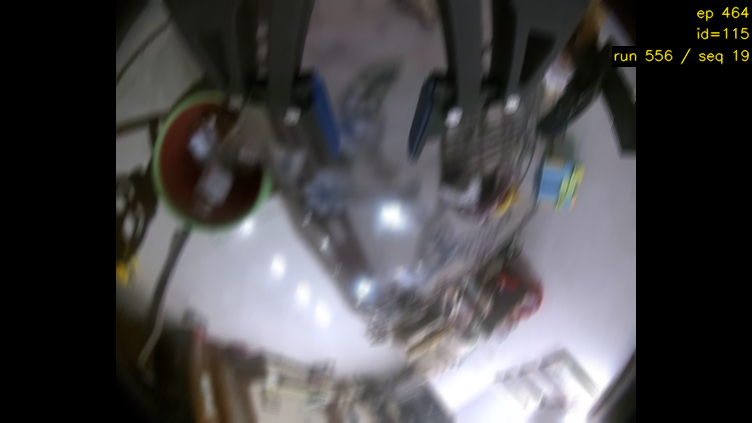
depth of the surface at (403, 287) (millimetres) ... 461
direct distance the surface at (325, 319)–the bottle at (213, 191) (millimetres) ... 1795
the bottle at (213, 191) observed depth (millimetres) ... 271
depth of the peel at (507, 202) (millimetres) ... 415
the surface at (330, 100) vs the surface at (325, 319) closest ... surface at (330, 100)
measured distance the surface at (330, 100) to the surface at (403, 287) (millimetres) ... 430
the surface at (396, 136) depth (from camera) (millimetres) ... 270
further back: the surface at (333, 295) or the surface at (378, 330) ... surface at (378, 330)
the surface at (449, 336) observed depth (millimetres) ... 1577
